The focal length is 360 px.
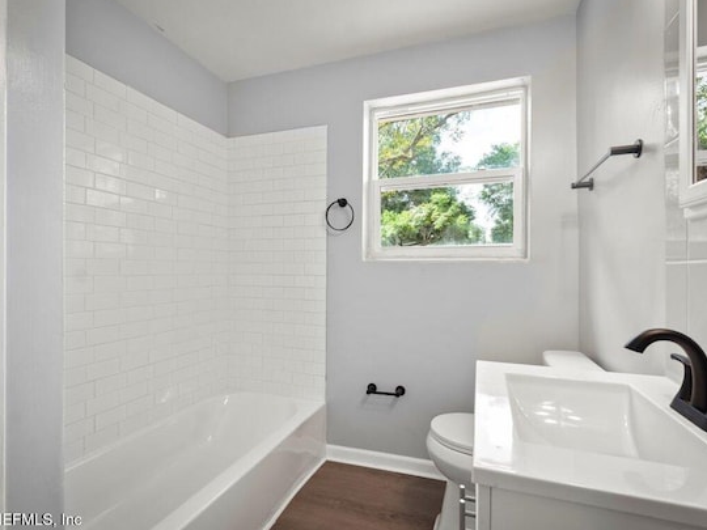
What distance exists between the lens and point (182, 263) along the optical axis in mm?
2192

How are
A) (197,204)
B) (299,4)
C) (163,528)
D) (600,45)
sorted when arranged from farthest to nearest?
1. (197,204)
2. (299,4)
3. (600,45)
4. (163,528)

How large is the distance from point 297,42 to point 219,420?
2.41 metres

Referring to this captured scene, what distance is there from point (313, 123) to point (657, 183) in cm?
188

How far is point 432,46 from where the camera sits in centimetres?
212

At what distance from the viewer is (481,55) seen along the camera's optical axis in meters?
2.03

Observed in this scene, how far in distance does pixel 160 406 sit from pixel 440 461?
156 cm

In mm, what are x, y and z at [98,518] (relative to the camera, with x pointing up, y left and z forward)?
(-1132, 1135, 1599)

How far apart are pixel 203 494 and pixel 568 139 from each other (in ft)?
7.75

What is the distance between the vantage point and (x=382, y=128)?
2.34m

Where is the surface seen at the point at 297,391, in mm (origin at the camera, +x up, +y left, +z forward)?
(-840, 368, 2364)

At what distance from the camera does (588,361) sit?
160cm

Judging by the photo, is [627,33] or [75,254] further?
[75,254]

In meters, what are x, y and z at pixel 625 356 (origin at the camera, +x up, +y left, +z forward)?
(-0.33, -0.99, 1.30)

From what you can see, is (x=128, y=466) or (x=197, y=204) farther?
(x=197, y=204)

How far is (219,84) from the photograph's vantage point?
2.53m

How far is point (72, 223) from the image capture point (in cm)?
161

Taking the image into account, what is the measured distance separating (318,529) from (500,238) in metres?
1.75

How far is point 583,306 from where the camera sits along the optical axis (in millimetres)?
1797

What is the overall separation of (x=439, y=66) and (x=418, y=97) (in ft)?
0.66

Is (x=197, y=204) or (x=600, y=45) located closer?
(x=600, y=45)

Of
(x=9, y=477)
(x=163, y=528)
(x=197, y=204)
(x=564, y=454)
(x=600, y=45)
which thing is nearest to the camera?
(x=564, y=454)

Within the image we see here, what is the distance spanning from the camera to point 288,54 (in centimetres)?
225
